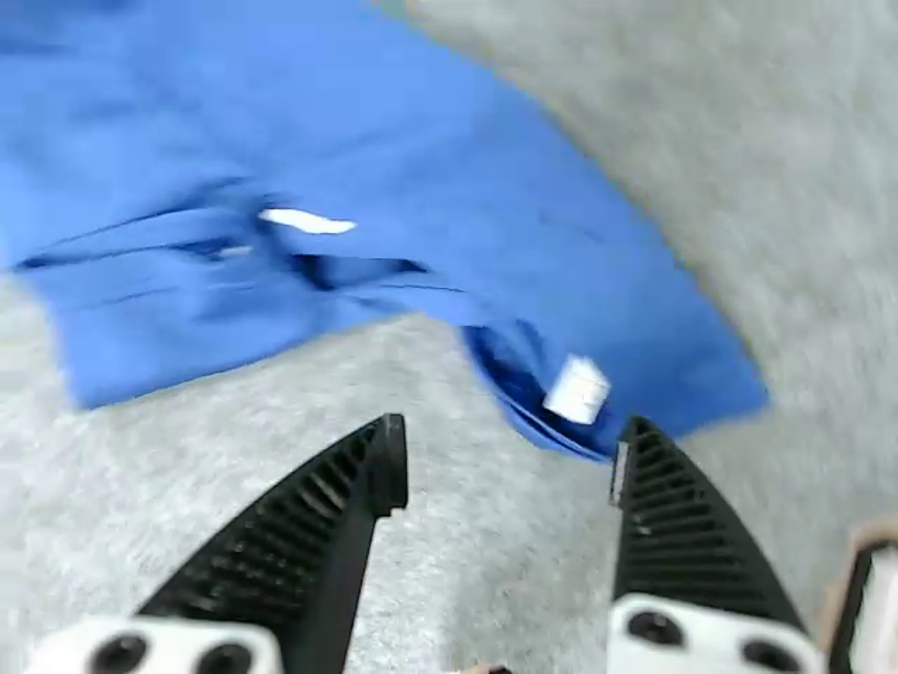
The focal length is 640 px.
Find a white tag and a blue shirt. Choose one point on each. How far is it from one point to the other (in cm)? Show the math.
White tag: pixel (575, 386), depth ≈ 26.4 cm
Blue shirt: pixel (423, 184), depth ≈ 26.4 cm
Gap in the image plane ≈ 10.5 cm
Depth gap = 26.4 - 26.4 = 0.0 cm
Straight-line distance = √(gap in the image plane² + depth gap²) = √(10.5² + 0.0²) = 10.5 cm
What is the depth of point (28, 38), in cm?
27.1
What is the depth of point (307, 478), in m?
0.108
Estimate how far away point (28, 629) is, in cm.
30.0
